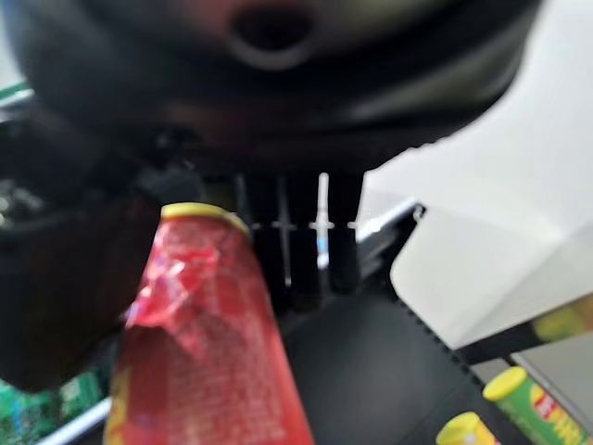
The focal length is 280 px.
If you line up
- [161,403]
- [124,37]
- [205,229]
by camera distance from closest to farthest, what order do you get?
[124,37] → [161,403] → [205,229]

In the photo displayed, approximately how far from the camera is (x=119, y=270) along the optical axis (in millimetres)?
65

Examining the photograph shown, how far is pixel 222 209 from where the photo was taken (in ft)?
0.403

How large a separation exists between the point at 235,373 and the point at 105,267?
1.61 inches

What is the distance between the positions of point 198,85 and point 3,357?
71 mm

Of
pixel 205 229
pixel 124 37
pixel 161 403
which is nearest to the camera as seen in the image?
pixel 124 37

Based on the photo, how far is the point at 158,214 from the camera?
2.69 inches

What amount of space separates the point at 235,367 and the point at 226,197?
0.231ft

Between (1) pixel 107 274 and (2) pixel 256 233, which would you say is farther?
(2) pixel 256 233

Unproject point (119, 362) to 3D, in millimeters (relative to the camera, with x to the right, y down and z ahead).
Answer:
(-49, 36, 77)

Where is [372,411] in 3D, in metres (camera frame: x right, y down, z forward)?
(0.122, 0.284, 0.446)

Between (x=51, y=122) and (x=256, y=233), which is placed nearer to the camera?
(x=51, y=122)

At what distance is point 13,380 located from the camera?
63 mm

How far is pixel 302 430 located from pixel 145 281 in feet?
0.206

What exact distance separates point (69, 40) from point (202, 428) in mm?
79

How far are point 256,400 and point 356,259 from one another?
0.065m

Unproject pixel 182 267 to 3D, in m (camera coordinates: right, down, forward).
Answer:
(-0.037, 0.012, 0.092)

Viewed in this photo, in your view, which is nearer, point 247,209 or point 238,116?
point 238,116

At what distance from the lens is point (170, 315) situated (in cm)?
8.0

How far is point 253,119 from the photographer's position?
5.4 cm

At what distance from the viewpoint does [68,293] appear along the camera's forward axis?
0.061 metres

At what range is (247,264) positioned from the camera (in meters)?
0.104

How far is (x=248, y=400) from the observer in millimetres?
70
